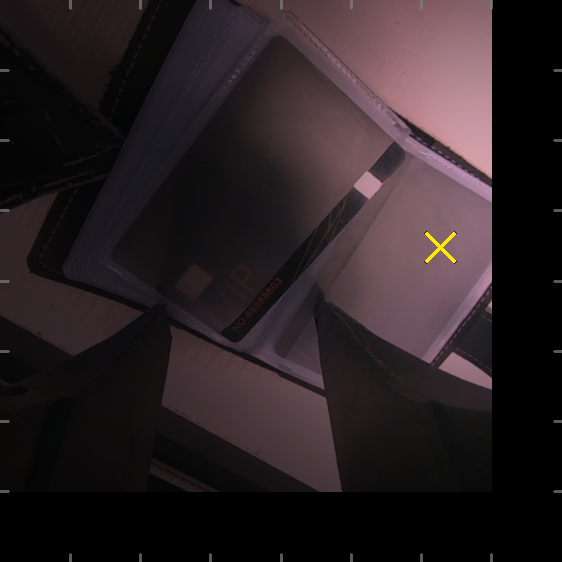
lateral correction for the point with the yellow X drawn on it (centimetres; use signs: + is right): 7.3
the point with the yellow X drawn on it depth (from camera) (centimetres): 15.9
